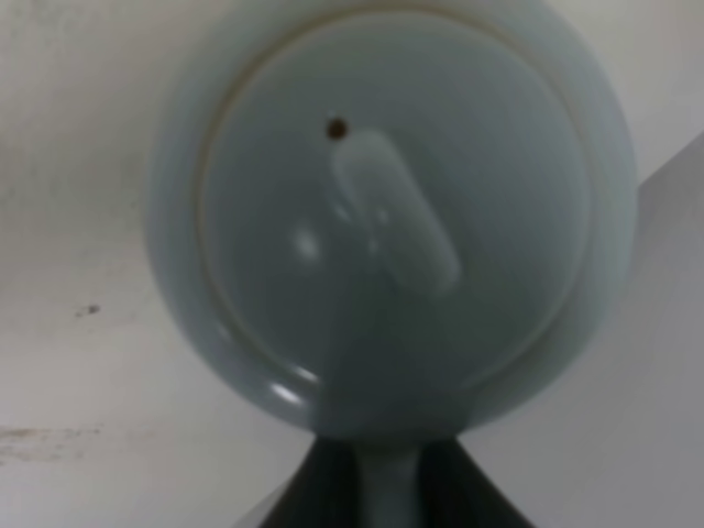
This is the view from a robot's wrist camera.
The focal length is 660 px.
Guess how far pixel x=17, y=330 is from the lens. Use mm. about 294 mm
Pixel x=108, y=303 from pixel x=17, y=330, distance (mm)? about 39 mm
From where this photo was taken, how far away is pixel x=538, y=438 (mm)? about 420 mm
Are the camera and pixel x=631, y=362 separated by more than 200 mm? yes
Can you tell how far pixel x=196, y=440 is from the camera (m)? about 0.461 m
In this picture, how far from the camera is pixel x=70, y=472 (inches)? about 17.0 in
